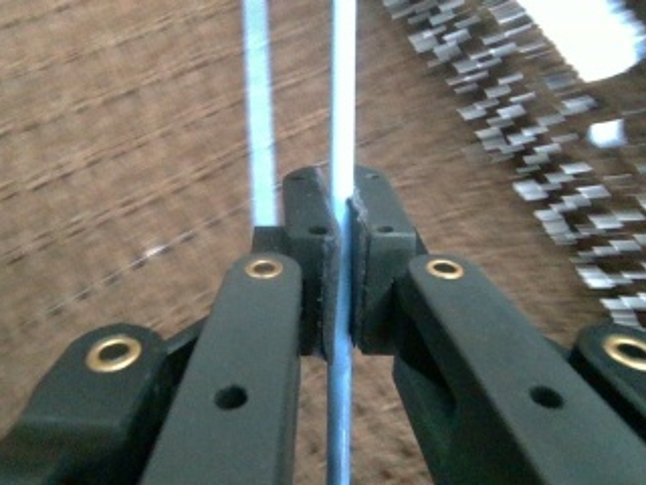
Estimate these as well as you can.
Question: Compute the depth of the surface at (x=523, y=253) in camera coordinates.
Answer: 8.7 in.

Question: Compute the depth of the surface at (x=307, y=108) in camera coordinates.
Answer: 8.4 in.

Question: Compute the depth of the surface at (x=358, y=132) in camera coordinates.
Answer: 8.5 in.

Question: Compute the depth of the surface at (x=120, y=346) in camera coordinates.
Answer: 2.5 in.

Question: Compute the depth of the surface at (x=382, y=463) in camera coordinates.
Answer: 6.8 in.

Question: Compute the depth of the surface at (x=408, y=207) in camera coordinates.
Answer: 8.4 in.

